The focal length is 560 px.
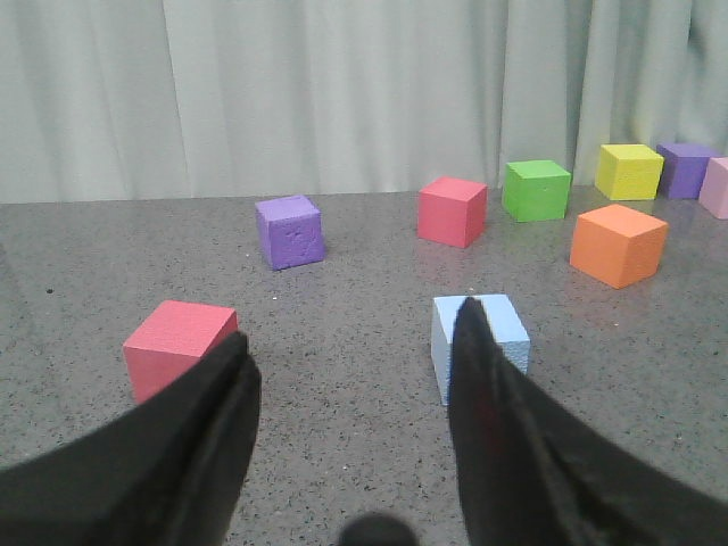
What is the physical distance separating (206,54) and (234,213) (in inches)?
8.16

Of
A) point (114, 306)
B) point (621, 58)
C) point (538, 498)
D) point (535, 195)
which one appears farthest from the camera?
point (621, 58)

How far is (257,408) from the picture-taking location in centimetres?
11.8

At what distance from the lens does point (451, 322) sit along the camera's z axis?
0.418 m

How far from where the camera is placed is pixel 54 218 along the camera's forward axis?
754 millimetres

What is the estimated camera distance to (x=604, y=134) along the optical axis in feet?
2.568

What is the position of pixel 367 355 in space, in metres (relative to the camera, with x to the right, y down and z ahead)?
(0.003, 0.092, 0.479)

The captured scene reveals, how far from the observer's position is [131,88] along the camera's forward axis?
739 millimetres

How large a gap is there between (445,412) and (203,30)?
562 millimetres

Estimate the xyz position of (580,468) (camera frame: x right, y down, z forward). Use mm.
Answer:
(27, 28, 71)

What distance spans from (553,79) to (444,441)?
0.539 m

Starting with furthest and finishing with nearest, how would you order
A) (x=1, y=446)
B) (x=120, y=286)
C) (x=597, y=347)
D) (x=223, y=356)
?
1. (x=120, y=286)
2. (x=597, y=347)
3. (x=1, y=446)
4. (x=223, y=356)

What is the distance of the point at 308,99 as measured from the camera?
75.3cm

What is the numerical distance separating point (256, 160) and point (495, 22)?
36.8 cm

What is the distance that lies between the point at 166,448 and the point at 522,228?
0.661 m

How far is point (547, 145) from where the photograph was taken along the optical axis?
78.4 cm

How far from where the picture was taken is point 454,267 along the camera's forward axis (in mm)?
610

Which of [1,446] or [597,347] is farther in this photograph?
[597,347]

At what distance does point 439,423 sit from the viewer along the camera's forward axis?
0.408 m

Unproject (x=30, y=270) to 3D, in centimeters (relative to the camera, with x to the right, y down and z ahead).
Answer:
(-37.4, 2.5, 62.8)

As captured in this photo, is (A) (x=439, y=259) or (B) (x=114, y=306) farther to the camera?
(A) (x=439, y=259)

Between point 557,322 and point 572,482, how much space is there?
18.57 inches
